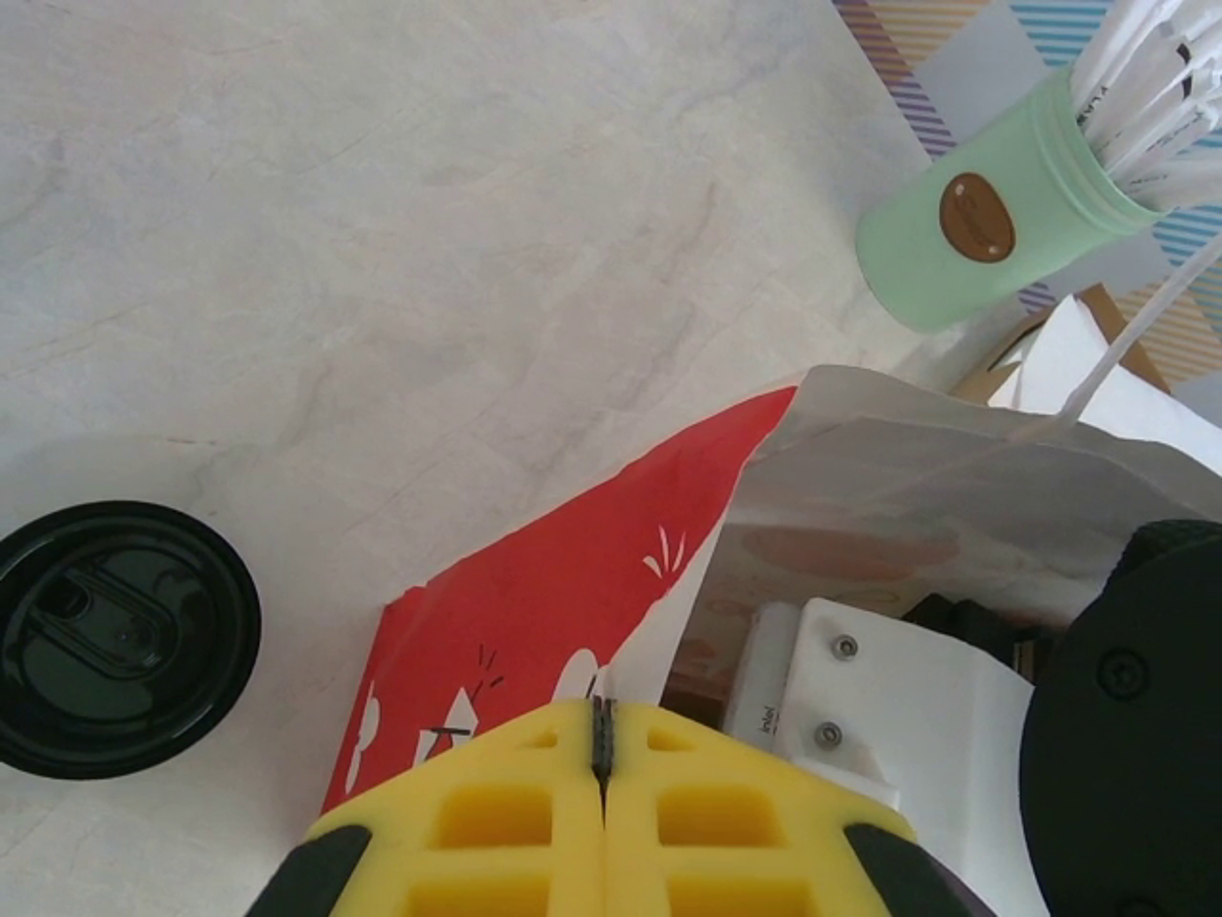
- What is the 3D position of the mint cup relative to the camera, given as x, y, z in mm with axes x forward, y right, z down?
= (456, 232, -147)
